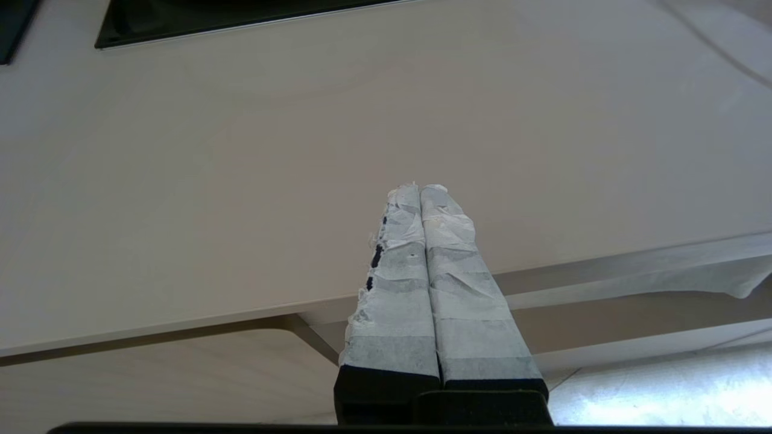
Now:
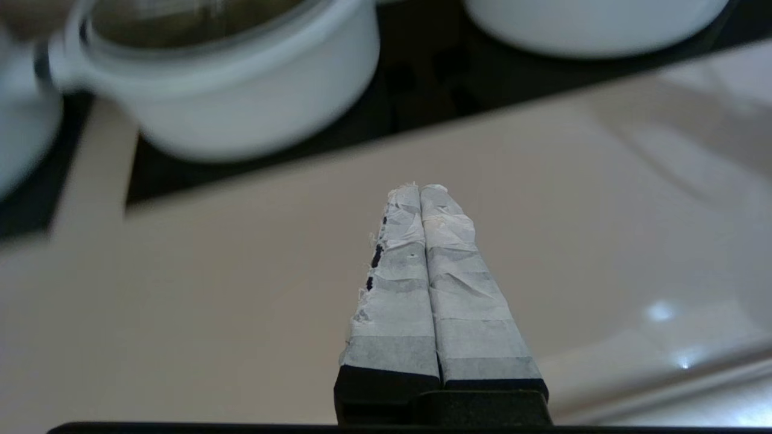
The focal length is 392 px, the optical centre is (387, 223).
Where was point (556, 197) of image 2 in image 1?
[589, 75]
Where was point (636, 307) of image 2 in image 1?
[666, 188]
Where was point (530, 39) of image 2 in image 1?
out of view
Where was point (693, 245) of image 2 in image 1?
[743, 132]
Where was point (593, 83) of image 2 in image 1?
out of view
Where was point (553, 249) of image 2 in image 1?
[577, 125]
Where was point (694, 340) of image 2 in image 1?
[729, 225]
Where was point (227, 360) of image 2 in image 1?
[199, 204]
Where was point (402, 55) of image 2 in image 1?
out of view
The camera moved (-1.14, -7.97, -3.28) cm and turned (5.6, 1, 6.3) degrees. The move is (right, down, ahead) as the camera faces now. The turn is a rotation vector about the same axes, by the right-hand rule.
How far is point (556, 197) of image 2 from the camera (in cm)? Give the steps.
Same point in image 1: (589, 75)
Lens distortion: small
Without the rotation = (589, 75) rotated by (-5.6, -1, -6.3) degrees = (559, 99)
Disparity in y = 99 - 197 = -98 px
Pixels from centre = 99 - 223 = -124 px
Depth = (focal length * move down - pixels from centre * move ahead) / disparity = (392 * (-7.97) - (-124) * (-3.28)) / (-98) = (-3124.24 - 406.72) / (-98) = -3530.96 / (-98) = 36.0 cm
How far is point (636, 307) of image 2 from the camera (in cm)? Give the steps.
Same point in image 1: (666, 188)
Lens distortion: small
Without the rotation = (666, 188) rotated by (-5.6, -1, -6.3) degrees = (650, 197)
Disparity in y = 197 - 307 = -110 px
Pixels from centre = 197 - 223 = -26 px
Depth = (focal length * move down - pixels from centre * move ahead) / disparity = (392 * (-7.97) - (-26) * (-3.28)) / (-110) = (-3124.24 - 85.28) / (-110) = -3209.52 / (-110) = 29.2 cm
